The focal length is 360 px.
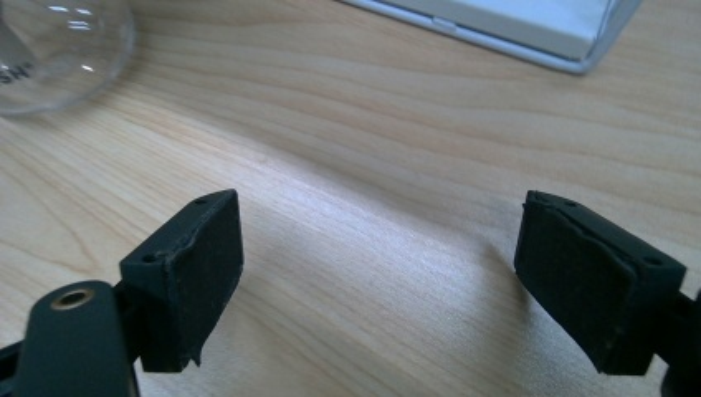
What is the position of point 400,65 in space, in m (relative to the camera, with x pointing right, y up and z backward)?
(0.021, 0.054, -0.146)

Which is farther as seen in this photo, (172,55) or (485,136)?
(172,55)

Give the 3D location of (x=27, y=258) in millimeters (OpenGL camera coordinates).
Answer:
(-100, -19, -111)

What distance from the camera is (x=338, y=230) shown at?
4.42 inches

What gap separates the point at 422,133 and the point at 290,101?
0.170 feet

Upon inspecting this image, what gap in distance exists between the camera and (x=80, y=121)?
0.14 metres

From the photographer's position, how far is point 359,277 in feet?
0.34

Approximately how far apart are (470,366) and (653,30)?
16.2 centimetres

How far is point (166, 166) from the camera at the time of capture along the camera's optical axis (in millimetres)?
126

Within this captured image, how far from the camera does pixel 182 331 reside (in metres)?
0.07

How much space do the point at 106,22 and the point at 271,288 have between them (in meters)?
0.15

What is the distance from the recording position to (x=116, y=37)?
0.529 ft

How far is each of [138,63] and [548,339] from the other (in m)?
0.18

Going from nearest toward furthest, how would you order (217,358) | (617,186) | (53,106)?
(217,358)
(617,186)
(53,106)

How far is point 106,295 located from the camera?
0.06 meters

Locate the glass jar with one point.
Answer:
(58,50)

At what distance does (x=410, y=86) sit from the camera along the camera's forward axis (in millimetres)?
140

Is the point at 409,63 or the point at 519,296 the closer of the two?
the point at 519,296
